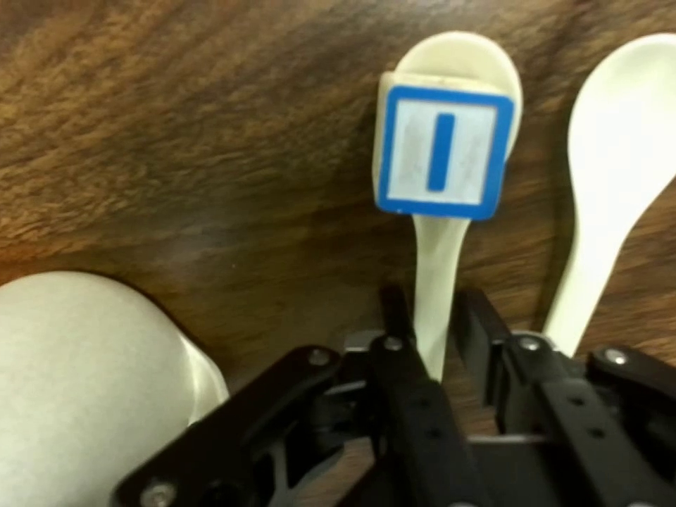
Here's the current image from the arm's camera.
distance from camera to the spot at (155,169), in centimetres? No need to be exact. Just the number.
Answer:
16
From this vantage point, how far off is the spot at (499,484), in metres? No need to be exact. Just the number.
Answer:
0.08
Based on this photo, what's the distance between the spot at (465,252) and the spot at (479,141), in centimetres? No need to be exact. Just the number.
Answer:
6
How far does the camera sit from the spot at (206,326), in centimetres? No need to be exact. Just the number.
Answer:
18
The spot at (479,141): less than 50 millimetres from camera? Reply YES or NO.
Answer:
NO
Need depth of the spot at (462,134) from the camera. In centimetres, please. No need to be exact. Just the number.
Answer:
12
